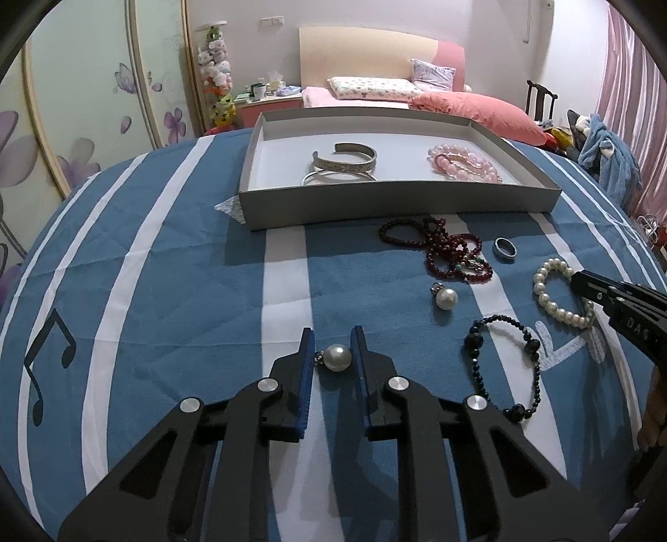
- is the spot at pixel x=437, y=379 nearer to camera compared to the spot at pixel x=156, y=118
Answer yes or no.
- Yes
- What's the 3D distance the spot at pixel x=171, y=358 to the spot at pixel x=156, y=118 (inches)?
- About 62.5 inches, straight-line.
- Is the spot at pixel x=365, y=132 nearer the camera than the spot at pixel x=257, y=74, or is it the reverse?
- Closer: the spot at pixel x=365, y=132
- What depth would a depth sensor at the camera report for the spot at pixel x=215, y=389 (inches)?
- 4.3 inches, roughly.
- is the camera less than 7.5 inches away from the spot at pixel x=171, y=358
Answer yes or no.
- Yes
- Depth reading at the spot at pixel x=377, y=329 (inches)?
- The camera is 5.2 inches from the spot at pixel x=377, y=329.
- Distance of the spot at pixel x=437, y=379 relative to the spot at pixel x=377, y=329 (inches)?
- About 1.7 inches, straight-line.
